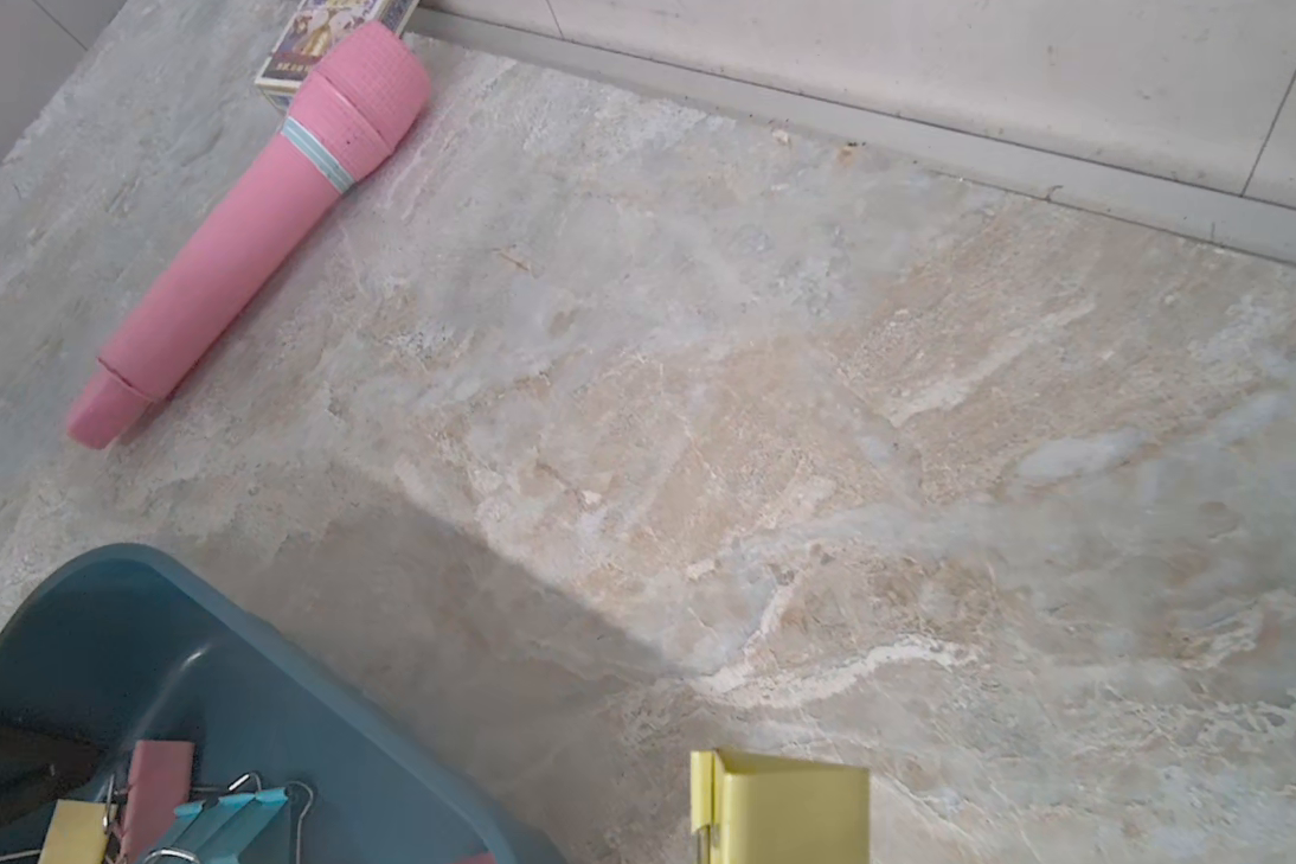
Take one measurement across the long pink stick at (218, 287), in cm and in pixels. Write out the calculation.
Physical size: about 23.6 cm
Opposite edges: (98, 447), (402, 45)
Size in pixels = sqrt((402 - 98)^2 + (447 - 45)^2) = 504 px
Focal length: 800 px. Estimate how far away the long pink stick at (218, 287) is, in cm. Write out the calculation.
Depth = focal length * physical size / size in pixels = 800 * 23.6 / 504 = 37.5 cm
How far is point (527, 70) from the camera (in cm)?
41.0
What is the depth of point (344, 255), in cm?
40.4
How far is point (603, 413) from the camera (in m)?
0.327
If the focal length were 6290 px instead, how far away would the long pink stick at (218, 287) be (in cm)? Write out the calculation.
Depth = focal length * physical size / size in pixels = 6290 * 23.6 / 504 = 294.5 cm
